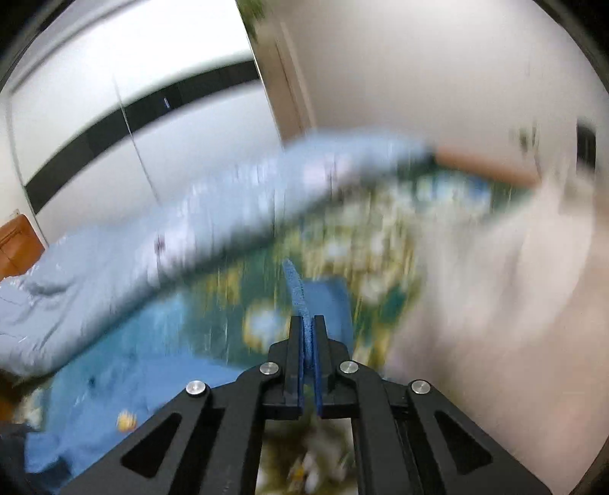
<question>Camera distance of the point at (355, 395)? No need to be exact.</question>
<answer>Depth: 3 inches.</answer>
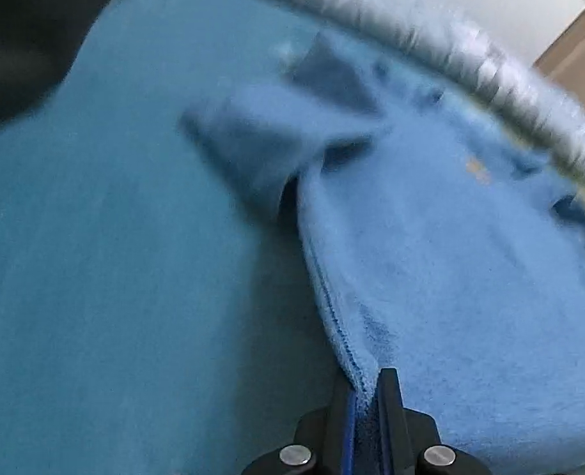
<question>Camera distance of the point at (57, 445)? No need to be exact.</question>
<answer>Depth: 4 inches.</answer>
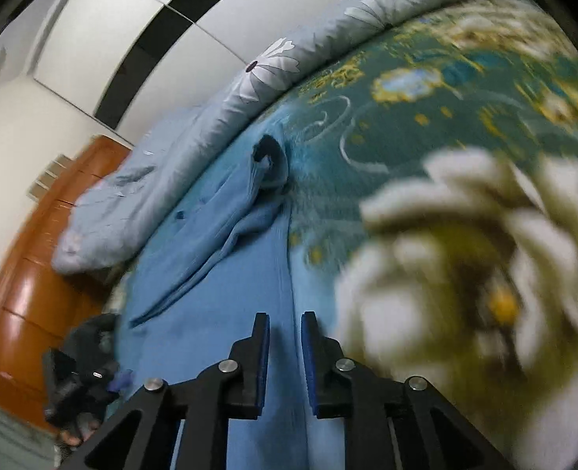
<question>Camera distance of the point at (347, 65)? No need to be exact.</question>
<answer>Depth: 11 inches.</answer>
